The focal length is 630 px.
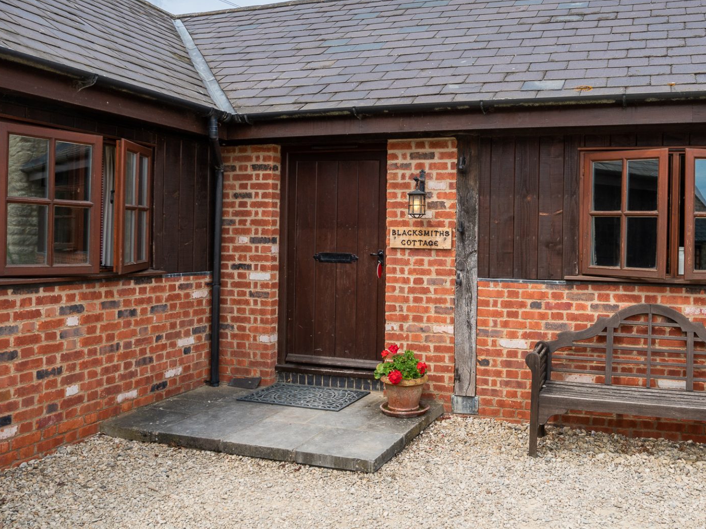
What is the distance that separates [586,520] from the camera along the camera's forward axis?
353 centimetres

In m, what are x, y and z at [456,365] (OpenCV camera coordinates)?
(0.93, 0.88, 5.40)

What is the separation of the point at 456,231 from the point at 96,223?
2.80 metres

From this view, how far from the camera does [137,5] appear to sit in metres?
7.94

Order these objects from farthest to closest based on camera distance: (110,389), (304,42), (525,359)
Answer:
(304,42), (110,389), (525,359)

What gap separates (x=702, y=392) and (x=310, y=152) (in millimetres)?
4050

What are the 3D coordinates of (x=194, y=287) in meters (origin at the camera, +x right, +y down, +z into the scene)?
(-1.42, 0.20, 6.20)

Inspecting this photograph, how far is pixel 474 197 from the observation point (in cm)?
527

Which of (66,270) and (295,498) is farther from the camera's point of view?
(66,270)

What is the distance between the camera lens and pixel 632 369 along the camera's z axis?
15.4ft

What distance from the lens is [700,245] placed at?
4.45m

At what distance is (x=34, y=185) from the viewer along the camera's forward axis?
4691 millimetres

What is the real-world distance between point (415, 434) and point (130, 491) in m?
2.00

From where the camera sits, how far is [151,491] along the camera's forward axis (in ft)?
14.0

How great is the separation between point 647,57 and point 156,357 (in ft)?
16.2

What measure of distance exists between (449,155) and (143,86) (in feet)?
8.14

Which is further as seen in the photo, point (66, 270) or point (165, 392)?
point (165, 392)

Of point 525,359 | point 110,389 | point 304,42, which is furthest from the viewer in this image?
point 304,42

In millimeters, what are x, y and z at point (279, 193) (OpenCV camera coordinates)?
(-661, -695, 6173)

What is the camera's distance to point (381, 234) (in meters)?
5.91

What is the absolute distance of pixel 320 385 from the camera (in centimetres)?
622

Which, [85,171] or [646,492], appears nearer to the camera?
[646,492]

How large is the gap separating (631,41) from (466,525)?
4295 mm
